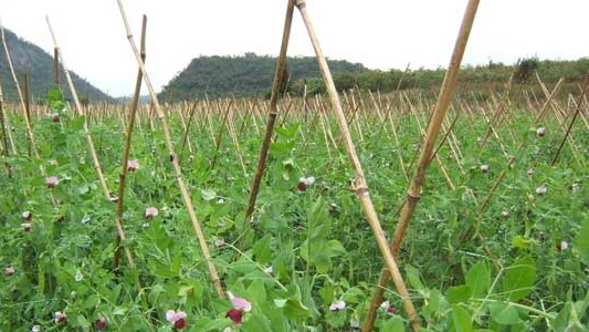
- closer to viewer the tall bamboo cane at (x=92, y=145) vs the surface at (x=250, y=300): the surface at (x=250, y=300)
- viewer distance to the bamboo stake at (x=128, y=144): 2.77 meters
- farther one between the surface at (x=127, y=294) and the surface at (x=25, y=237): the surface at (x=25, y=237)
